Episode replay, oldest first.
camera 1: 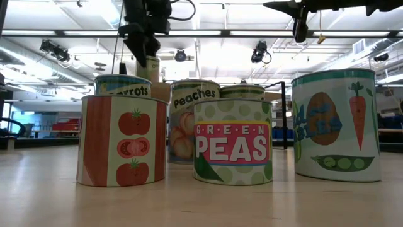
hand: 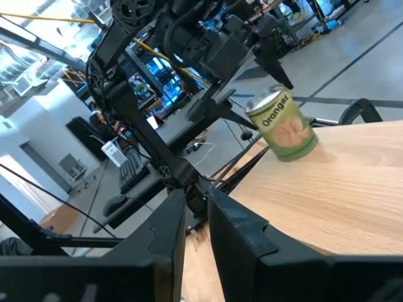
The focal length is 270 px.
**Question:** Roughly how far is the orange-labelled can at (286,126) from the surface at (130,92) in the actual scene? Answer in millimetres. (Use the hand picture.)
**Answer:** 362 mm

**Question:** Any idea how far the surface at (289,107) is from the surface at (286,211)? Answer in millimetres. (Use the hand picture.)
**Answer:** 154 mm

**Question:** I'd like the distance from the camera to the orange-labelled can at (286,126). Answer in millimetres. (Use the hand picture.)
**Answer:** 420 mm

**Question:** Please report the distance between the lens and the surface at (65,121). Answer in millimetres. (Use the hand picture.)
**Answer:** 4700 mm

